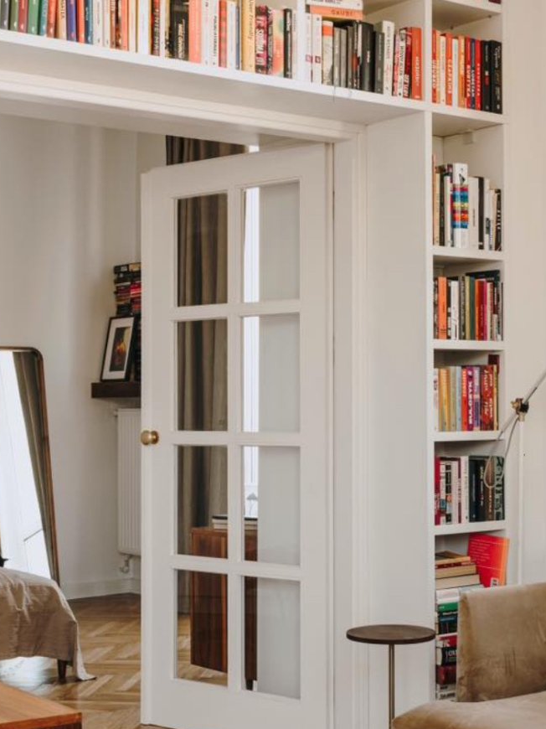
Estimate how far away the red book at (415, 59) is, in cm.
423.8
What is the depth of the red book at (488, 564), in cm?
435.9
